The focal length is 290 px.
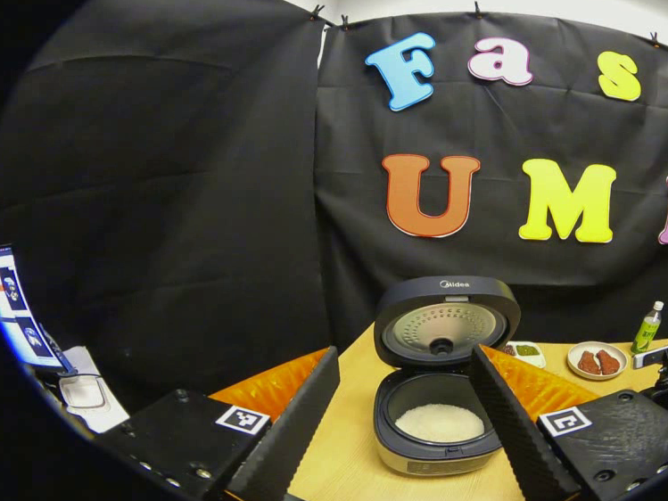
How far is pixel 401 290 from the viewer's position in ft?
1.122

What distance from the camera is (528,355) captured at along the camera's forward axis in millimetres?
565

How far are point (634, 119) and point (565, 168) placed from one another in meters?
0.357

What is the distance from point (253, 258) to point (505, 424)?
2.661 ft

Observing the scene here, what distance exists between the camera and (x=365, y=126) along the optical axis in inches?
34.45

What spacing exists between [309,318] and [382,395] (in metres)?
0.610

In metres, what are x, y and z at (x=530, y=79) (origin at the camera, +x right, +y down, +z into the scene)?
(0.568, -0.613, 0.572)

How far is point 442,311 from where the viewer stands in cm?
35.9

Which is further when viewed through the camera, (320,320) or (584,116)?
(320,320)

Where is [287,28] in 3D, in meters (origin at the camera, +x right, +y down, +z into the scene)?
(-0.238, -0.822, 0.680)

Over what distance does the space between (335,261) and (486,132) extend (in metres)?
0.716

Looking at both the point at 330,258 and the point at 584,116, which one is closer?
the point at 584,116

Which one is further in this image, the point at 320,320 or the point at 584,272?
the point at 320,320

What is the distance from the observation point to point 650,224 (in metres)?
0.452

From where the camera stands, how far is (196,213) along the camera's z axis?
26.76 inches

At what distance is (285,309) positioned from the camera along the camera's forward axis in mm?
932

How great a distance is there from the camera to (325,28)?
0.818 meters

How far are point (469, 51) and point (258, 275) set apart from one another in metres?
1.064

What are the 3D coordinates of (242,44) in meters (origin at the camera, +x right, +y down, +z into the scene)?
(-0.336, -0.653, 0.596)

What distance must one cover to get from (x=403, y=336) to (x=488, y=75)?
0.886 metres

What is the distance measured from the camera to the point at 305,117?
2.829ft
